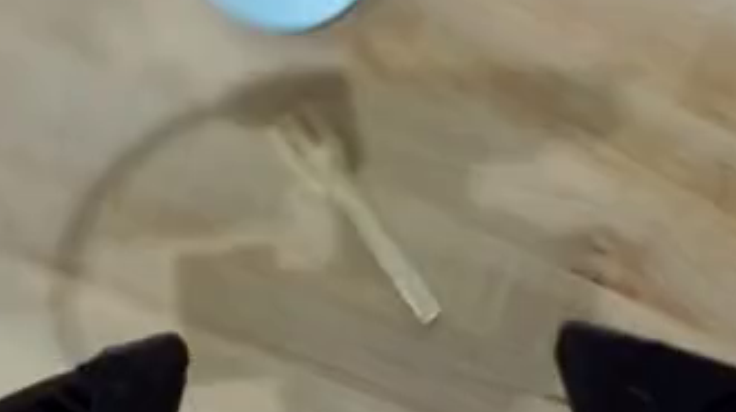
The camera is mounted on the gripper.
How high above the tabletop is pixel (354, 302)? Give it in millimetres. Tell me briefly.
Measured up from the tabletop, pixel (354, 302) is at 0mm.

